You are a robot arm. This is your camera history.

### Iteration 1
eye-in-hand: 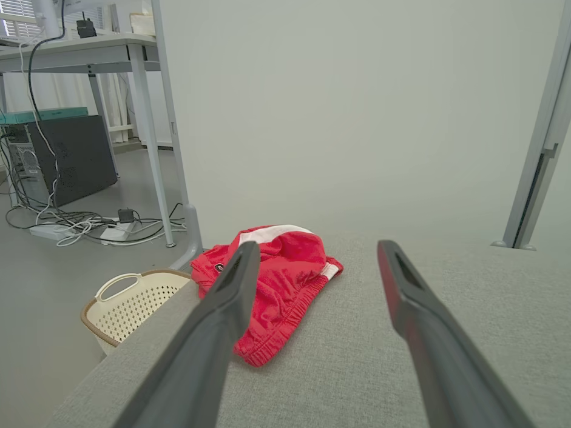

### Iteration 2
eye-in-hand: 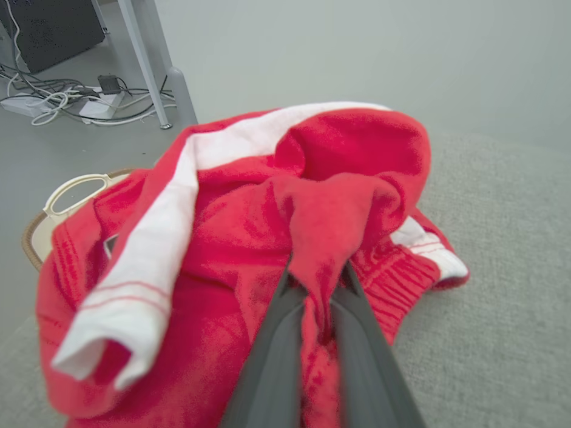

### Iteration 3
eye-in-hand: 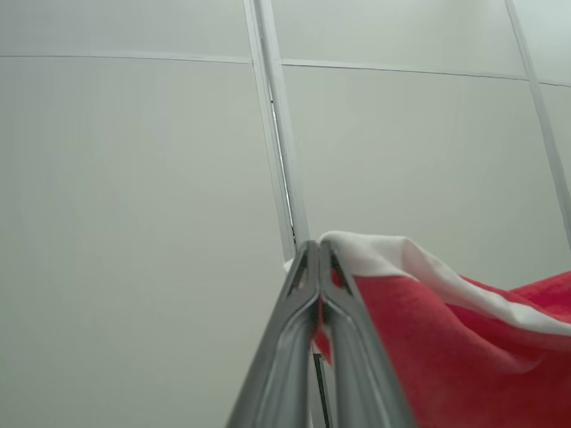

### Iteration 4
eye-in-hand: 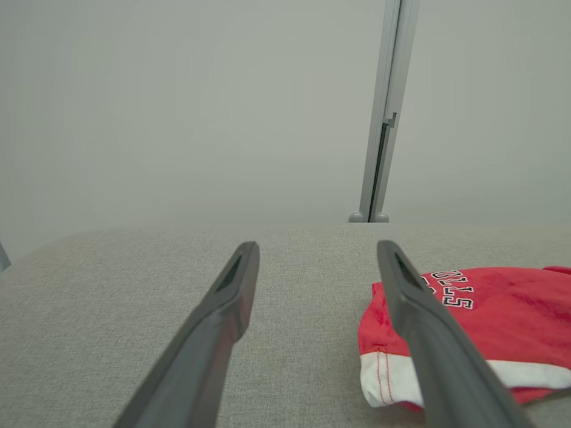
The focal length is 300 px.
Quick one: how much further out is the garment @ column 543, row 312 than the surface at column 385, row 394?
0.040 m

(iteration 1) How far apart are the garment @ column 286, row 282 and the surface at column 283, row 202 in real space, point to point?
0.647 m

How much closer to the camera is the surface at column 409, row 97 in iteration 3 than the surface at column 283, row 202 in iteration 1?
0.244 m

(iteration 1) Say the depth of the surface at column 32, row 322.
0.971 m

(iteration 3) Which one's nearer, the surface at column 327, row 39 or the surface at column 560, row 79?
the surface at column 327, row 39

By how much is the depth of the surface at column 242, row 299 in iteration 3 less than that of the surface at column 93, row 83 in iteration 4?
0.117 m

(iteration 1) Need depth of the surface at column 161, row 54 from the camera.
0.920 m

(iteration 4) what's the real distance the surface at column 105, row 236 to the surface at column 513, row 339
0.500 m

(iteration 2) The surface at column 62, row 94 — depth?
1.237 m

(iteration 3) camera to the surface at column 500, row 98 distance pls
0.776 m

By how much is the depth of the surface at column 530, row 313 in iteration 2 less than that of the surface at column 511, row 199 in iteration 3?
0.630 m

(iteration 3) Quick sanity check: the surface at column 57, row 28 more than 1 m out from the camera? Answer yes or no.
no

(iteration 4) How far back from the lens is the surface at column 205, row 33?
0.649 m

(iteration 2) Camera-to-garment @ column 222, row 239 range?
0.122 m

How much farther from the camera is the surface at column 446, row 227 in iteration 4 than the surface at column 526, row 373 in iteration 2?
0.362 m

